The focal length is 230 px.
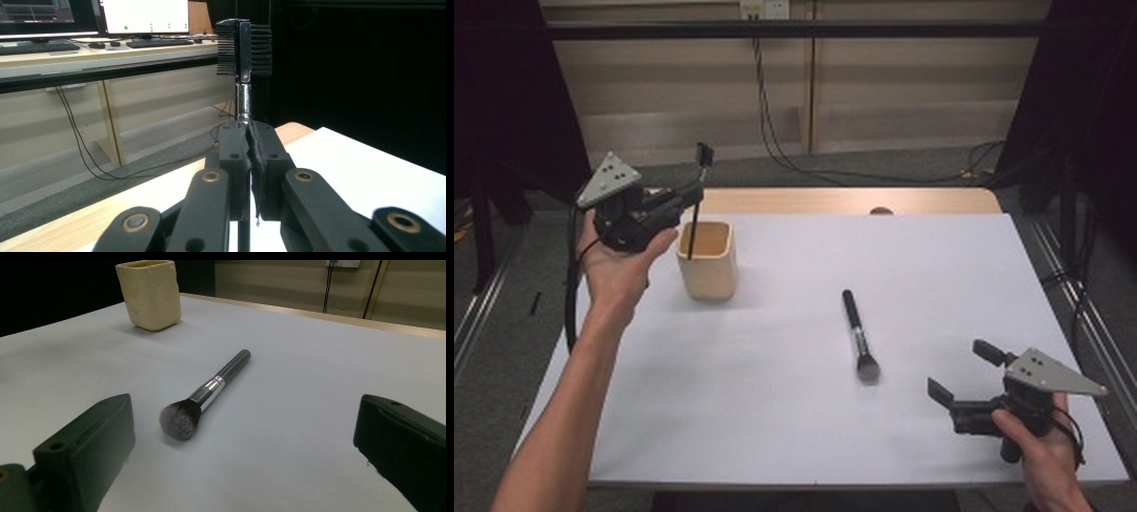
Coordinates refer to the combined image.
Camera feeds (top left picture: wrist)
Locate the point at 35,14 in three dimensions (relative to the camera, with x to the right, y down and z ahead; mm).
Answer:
(-1010, -602, 1217)

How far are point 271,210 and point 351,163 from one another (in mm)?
514

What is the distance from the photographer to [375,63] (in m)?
1.043

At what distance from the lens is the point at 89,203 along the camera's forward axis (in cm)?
124.7

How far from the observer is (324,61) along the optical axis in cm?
123.3

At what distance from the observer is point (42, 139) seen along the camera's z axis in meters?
1.142

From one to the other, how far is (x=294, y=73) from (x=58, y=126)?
4.437 feet

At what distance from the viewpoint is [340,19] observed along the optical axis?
44.20 inches

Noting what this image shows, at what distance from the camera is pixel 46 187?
4.286ft

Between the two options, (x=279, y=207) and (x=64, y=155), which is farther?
(x=64, y=155)

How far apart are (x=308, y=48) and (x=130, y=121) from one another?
1.167m

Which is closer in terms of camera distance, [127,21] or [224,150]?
[224,150]

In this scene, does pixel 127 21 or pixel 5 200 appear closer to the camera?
pixel 5 200

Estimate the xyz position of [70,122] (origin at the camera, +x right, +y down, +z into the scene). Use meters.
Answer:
(-0.811, -0.019, 1.197)

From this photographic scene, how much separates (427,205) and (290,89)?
1.120 metres

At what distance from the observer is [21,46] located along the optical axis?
45.95 inches

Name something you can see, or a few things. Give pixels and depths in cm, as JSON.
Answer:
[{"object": "comb-brush", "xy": [243, 48], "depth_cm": 11.1}]

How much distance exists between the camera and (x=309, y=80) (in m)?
1.334
